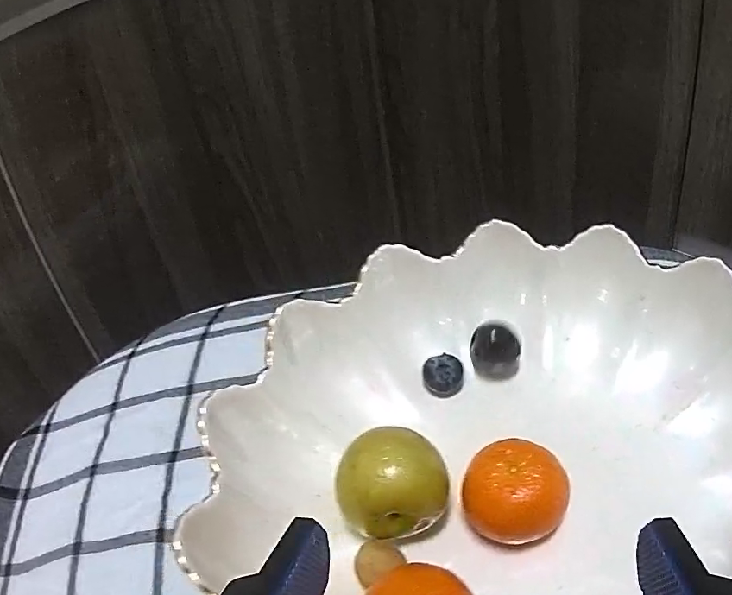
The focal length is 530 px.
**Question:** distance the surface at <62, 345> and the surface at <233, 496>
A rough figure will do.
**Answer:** About 14 inches

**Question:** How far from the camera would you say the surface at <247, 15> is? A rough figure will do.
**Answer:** About 19 inches

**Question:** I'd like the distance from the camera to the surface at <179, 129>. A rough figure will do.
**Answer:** About 19 inches

